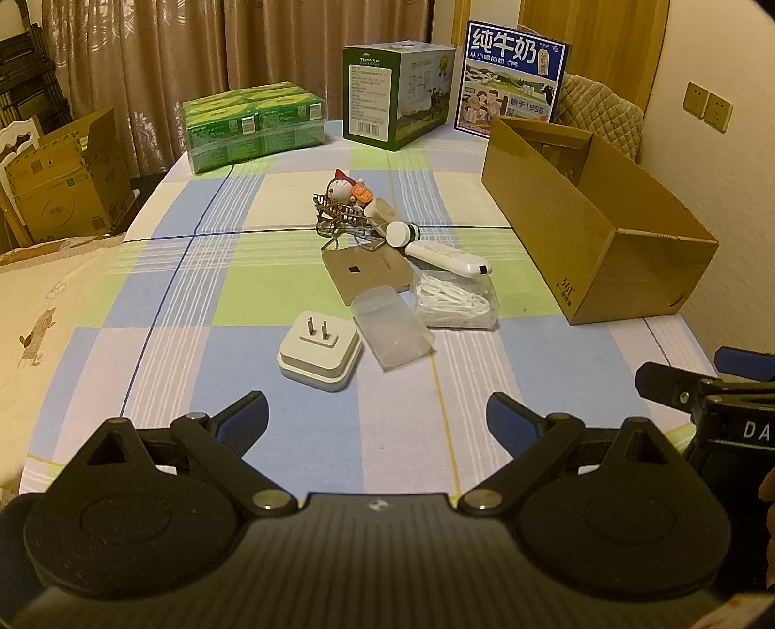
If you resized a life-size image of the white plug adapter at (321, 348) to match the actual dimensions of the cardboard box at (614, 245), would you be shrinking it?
no
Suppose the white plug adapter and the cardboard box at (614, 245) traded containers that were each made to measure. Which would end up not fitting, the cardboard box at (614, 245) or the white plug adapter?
the cardboard box
